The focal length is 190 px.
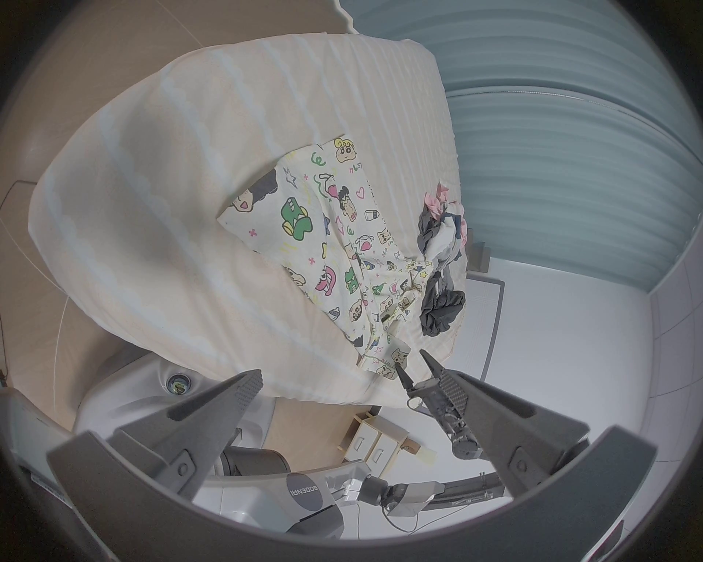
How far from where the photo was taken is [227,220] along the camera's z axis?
0.526ft

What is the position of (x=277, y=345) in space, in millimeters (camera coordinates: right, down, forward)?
(-103, 91, 250)

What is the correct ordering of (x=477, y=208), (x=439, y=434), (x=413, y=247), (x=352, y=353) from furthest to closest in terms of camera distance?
(x=477, y=208) > (x=439, y=434) > (x=413, y=247) > (x=352, y=353)

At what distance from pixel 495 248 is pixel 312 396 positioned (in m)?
2.301

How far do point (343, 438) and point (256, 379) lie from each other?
6.169 feet

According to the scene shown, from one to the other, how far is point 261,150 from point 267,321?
0.211m

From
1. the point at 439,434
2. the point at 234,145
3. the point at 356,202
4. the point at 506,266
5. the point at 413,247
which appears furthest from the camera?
the point at 506,266

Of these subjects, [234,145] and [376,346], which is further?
[376,346]

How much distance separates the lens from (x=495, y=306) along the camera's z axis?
1588 millimetres

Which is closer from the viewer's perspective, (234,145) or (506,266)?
(234,145)

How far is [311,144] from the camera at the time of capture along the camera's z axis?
236 mm

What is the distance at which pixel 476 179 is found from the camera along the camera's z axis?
1255 millimetres

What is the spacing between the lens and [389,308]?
484mm

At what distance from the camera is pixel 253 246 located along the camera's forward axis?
0.184 m

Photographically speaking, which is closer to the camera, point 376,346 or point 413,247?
point 376,346

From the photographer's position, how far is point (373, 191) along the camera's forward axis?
0.370 m

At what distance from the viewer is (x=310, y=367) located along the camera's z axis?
31.5cm

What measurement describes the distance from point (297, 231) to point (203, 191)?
10.7cm

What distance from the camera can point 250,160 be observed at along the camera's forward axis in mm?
178

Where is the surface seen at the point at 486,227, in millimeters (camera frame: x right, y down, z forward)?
(1358, -539, 1621)

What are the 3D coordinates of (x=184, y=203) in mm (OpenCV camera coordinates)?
(-155, -72, 135)

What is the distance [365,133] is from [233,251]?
1.091ft
